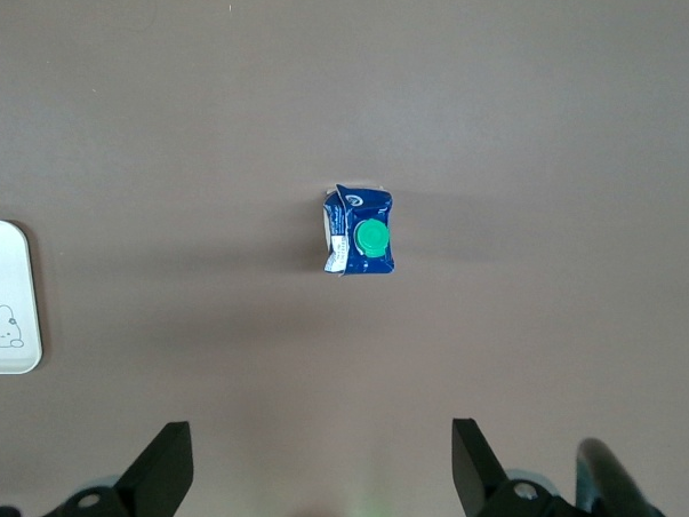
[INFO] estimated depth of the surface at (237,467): 67.1 cm
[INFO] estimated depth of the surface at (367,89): 57.3 cm
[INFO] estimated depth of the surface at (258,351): 63.7 cm
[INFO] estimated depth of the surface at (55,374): 64.4 cm
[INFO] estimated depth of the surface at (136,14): 55.8 cm
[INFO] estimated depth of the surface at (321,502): 68.2 cm
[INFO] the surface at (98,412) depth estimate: 65.5 cm
